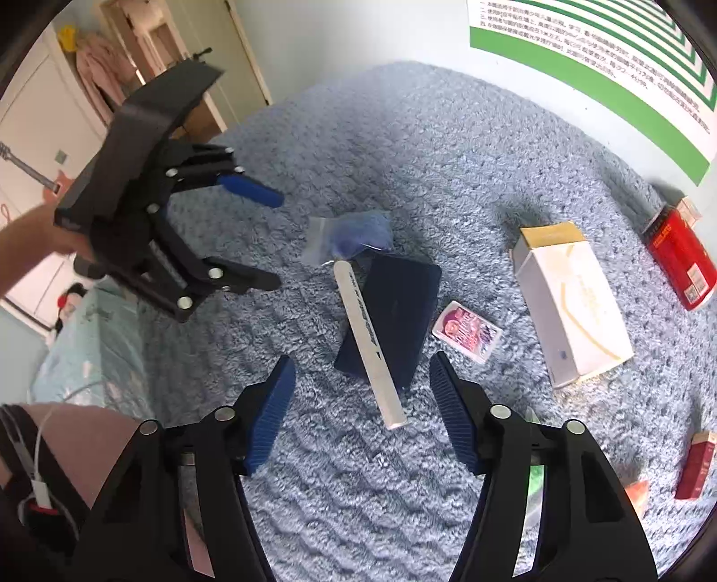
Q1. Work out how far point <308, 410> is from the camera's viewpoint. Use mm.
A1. Depth: 173 millimeters.

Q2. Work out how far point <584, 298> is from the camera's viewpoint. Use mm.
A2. Depth: 139 millimeters.

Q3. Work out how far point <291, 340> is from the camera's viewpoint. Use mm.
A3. Depth: 199 millimeters.

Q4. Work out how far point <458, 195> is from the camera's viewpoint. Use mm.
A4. Depth: 238 millimeters.

